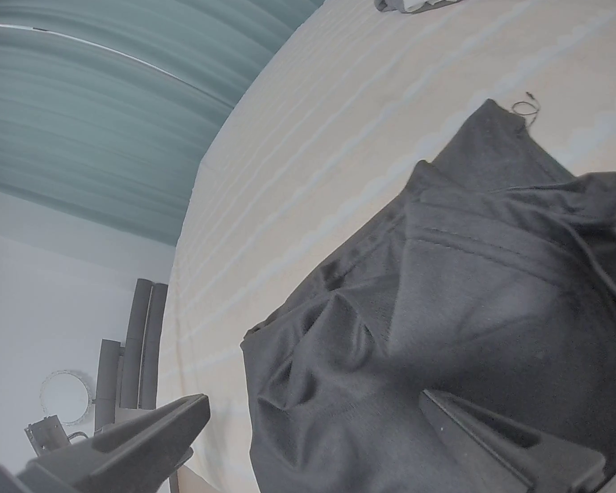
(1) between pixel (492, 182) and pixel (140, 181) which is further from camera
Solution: pixel (140, 181)
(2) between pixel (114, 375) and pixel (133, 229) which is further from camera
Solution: pixel (133, 229)
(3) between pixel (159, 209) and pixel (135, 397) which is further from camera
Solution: pixel (159, 209)
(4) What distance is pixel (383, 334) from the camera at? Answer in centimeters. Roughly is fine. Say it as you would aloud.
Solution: twelve centimetres
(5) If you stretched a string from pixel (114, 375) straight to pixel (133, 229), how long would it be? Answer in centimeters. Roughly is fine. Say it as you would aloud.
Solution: one hundred forty-two centimetres
